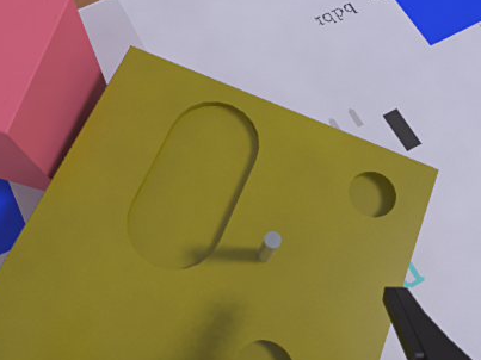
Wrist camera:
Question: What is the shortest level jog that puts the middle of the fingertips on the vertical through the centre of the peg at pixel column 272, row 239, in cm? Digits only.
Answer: 3.2

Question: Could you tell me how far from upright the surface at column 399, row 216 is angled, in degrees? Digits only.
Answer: 90

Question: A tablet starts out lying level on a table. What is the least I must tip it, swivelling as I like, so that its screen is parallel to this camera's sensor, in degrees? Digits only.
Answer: 18

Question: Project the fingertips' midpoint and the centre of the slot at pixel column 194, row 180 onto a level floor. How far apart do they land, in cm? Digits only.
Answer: 4.5

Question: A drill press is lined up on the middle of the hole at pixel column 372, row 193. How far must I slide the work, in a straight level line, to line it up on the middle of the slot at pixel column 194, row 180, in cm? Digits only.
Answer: 6.6

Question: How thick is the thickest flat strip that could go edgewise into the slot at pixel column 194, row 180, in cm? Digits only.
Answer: 3.5

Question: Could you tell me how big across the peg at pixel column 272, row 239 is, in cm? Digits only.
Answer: 0.5

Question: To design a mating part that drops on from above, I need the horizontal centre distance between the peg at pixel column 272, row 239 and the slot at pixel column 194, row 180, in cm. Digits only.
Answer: 3.7

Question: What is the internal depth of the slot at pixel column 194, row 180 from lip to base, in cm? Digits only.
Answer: 0.4

